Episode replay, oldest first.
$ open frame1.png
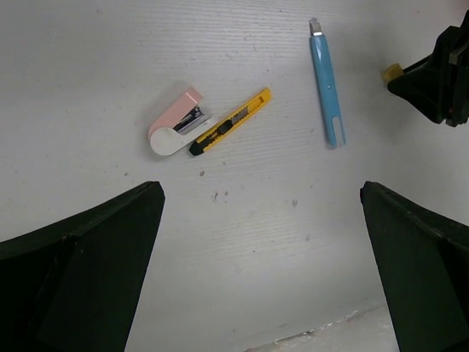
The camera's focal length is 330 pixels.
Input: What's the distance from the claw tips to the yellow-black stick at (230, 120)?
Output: About 193 millimeters
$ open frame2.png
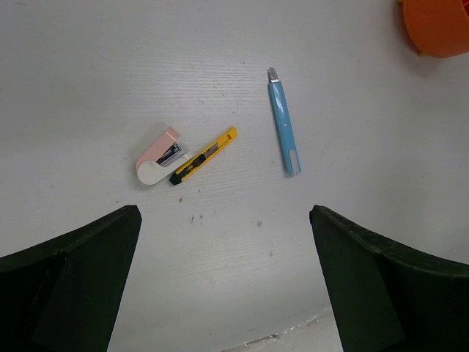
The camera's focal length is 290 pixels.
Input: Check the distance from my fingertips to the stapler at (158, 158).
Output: About 181 millimeters
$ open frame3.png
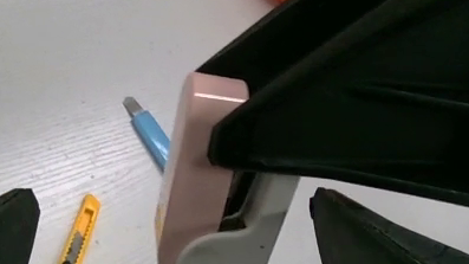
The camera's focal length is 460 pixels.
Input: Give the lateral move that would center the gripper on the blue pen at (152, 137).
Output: Left 27 millimeters
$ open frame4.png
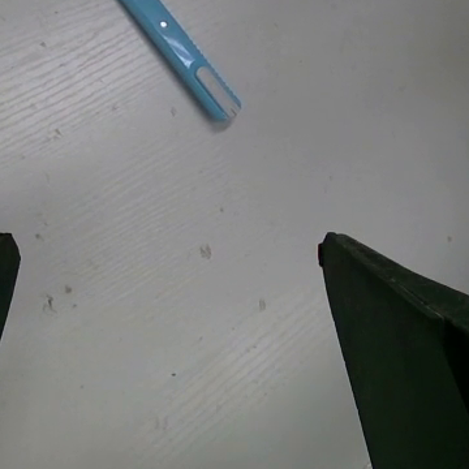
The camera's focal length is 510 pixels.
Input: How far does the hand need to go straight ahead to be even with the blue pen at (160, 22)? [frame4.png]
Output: About 181 millimeters
